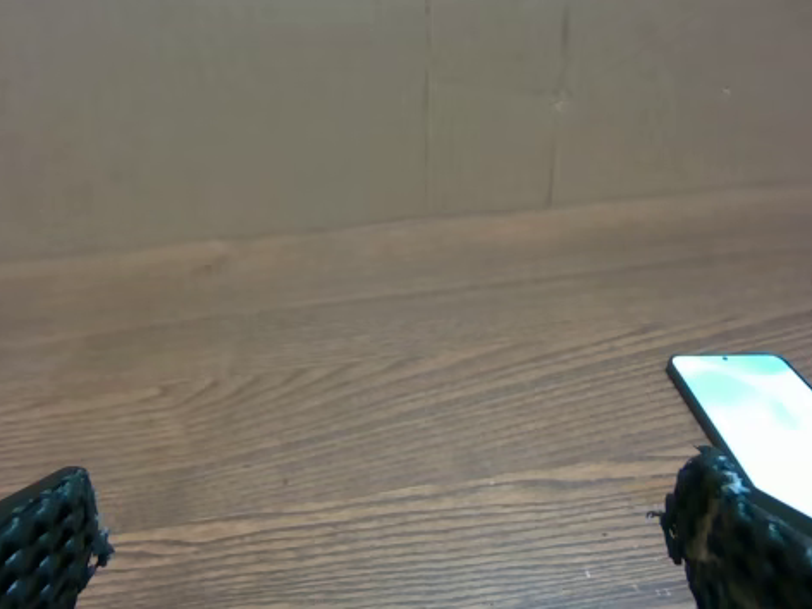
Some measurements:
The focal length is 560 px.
approach-axis distance from fingertips to the phone:
7 inches
the phone lateral offset from the fingertips:
right: 9 inches
